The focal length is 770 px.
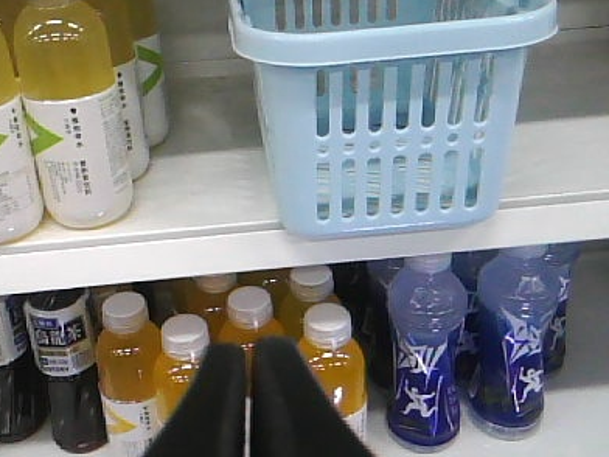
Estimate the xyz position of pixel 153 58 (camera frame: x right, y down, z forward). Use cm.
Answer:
(-12.9, -14.5, 63.9)

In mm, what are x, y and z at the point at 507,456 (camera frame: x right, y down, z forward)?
(191, 216, 758)

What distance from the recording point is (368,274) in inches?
30.79

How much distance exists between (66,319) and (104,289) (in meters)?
0.051

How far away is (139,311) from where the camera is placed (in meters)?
0.662

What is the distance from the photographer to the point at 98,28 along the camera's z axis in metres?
0.504

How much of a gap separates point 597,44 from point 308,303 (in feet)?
1.497

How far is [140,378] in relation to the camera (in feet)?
2.187

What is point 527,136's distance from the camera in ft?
2.204

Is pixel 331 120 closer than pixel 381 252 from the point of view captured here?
Yes

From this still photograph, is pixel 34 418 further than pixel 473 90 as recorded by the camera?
Yes

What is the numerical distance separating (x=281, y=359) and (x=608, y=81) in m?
0.750

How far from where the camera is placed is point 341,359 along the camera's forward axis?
0.648 metres

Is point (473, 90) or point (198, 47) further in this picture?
point (198, 47)

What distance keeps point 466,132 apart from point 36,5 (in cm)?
28.8

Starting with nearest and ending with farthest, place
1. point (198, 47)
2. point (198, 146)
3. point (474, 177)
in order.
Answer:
1. point (474, 177)
2. point (198, 146)
3. point (198, 47)

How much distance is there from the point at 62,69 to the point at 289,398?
445mm

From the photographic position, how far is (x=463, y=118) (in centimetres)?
48.5

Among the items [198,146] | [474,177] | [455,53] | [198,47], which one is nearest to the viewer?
[455,53]

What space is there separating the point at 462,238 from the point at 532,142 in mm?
149

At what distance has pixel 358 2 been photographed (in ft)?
2.260

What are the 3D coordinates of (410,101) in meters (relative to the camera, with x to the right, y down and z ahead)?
(0.065, -0.078, 0.475)

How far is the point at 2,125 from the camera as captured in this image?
49.4 centimetres
